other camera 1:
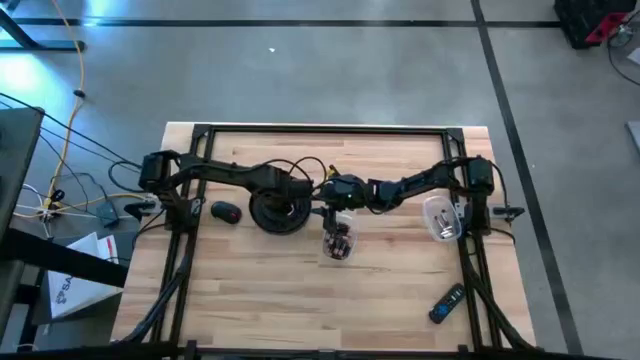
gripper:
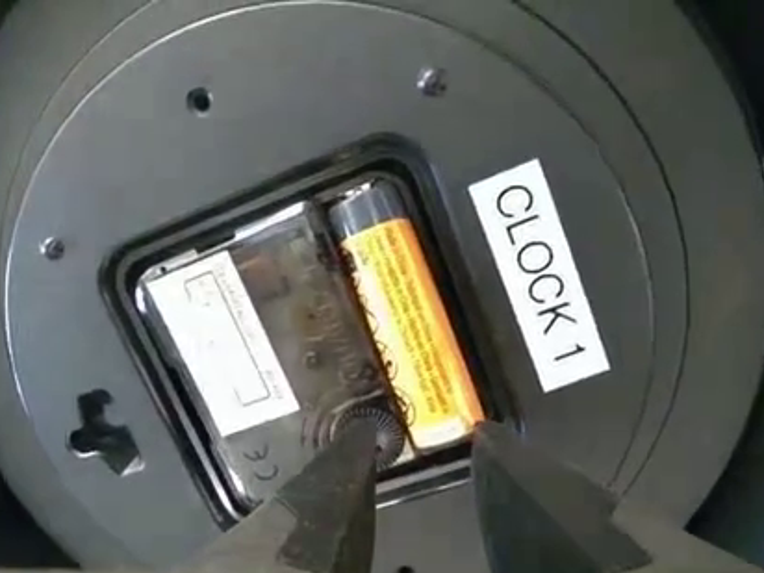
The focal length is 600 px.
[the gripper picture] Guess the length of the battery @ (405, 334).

~1.9 inches

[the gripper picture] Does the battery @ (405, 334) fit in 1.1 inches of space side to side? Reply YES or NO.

YES

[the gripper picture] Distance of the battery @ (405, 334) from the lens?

~4.1 inches

